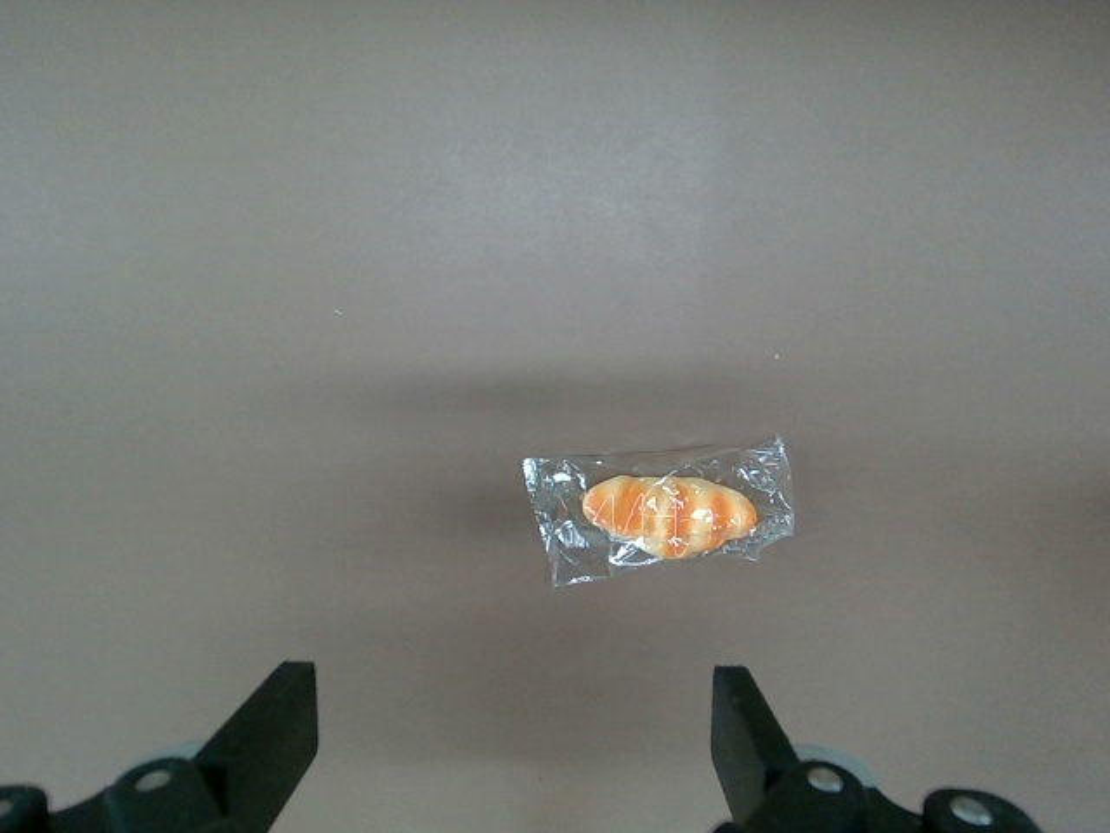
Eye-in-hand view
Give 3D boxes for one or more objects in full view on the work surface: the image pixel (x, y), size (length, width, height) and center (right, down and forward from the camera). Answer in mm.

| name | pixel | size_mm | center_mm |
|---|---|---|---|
| plastic wrapped bread | [599, 516] | [202, 100, 39] | [84, 73, 518] |

